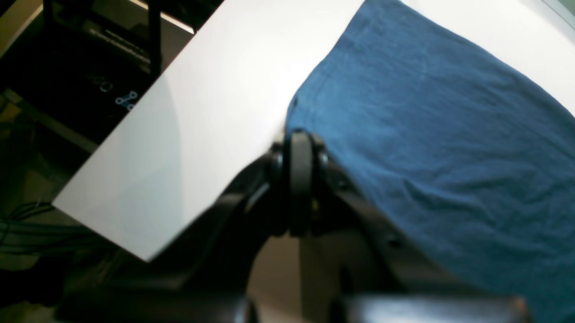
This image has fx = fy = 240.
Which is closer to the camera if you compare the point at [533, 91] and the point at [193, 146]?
The point at [193, 146]
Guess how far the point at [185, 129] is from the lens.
0.312 m
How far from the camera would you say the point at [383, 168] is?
0.312 m
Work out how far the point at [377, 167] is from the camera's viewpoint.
0.313 m
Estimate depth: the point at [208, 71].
0.346 m
